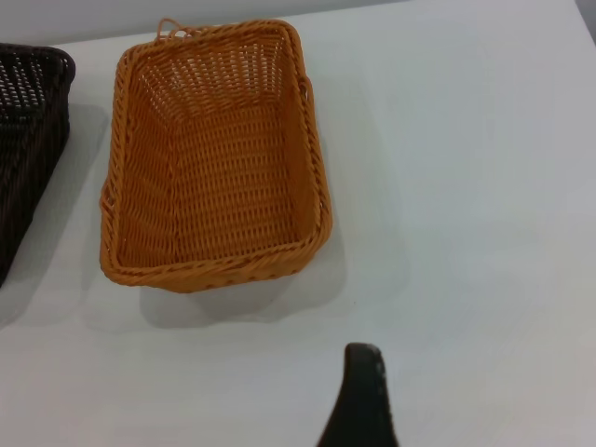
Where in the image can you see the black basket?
[28,140]

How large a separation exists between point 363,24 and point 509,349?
1.404ft

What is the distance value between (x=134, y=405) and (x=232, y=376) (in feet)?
0.28

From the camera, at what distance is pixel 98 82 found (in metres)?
0.71

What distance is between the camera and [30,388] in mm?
509

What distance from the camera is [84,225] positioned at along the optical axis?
1.962 ft

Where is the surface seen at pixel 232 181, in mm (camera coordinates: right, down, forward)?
(-64, -50, 602)

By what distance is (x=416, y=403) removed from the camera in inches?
18.11

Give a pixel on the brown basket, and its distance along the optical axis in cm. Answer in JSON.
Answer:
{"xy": [219, 158], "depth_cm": 62.1}

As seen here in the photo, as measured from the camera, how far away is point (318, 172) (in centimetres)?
50.3

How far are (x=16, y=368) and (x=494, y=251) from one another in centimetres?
44.9

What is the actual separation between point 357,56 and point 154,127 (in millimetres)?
251

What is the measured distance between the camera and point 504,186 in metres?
0.56

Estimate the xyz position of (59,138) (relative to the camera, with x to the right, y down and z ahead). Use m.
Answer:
(-0.263, -0.102, 0.644)

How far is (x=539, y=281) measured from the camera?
0.50 m

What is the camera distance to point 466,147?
586mm
